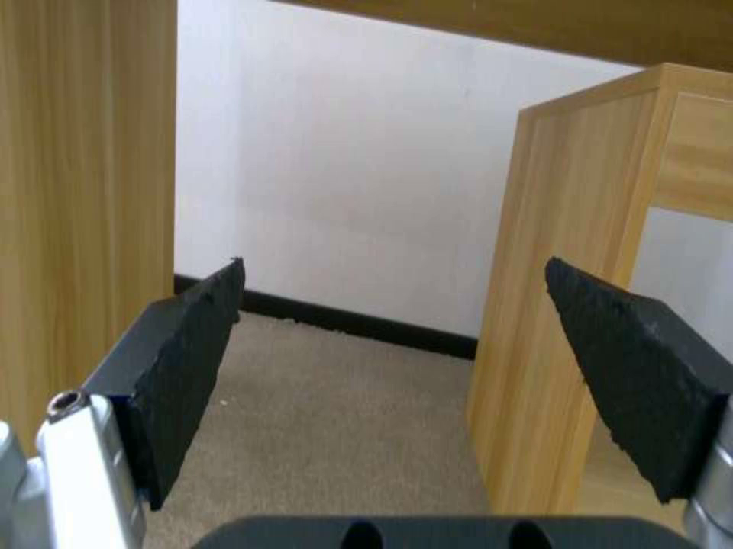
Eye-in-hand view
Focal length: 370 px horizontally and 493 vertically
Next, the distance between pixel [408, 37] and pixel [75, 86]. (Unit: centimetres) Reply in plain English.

Close to 67.6 cm.

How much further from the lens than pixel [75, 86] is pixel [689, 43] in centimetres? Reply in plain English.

Close to 9.4 cm.

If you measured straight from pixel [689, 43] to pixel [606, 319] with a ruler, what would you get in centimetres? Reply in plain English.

I'd say 70.4 cm.

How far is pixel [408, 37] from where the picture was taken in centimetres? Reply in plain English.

Roughly 88.4 cm from the viewpoint.

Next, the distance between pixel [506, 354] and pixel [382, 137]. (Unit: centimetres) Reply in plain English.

Roughly 53.9 cm.

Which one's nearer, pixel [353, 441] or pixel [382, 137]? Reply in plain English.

It's pixel [353, 441].

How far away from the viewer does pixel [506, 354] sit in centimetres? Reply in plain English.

Roughly 56.3 cm.

